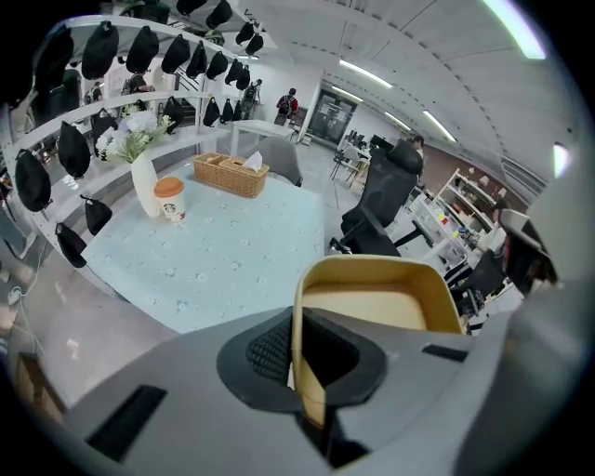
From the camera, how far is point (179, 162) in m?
1.41 m
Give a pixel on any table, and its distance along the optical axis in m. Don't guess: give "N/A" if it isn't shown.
(232, 266), 0.34 m
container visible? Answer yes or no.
yes
